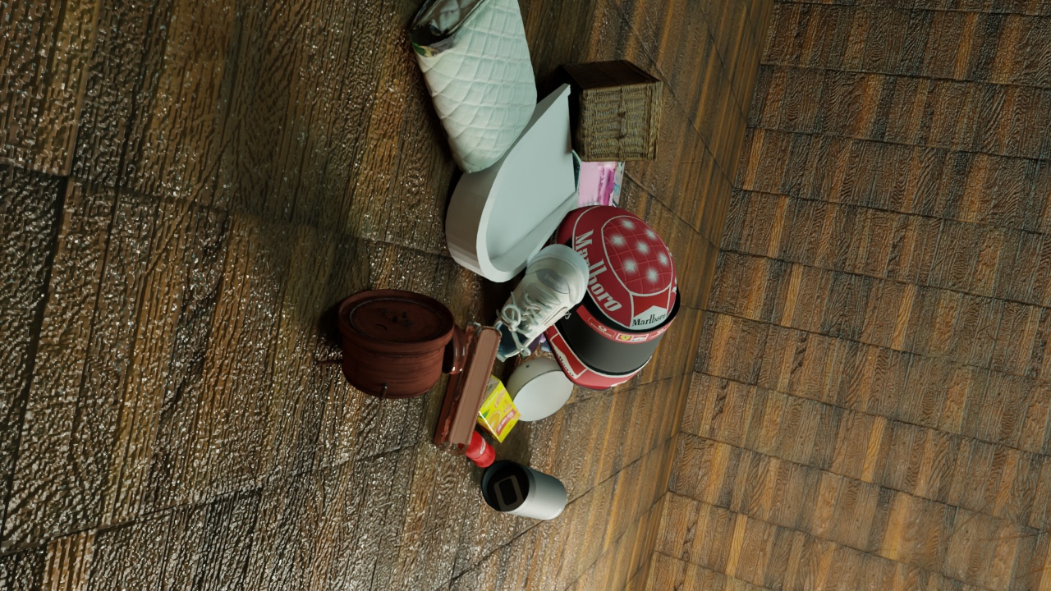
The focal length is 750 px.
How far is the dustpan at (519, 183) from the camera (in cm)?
100.4
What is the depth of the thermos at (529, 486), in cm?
131.3
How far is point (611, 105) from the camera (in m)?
1.065
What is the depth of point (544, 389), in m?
1.204
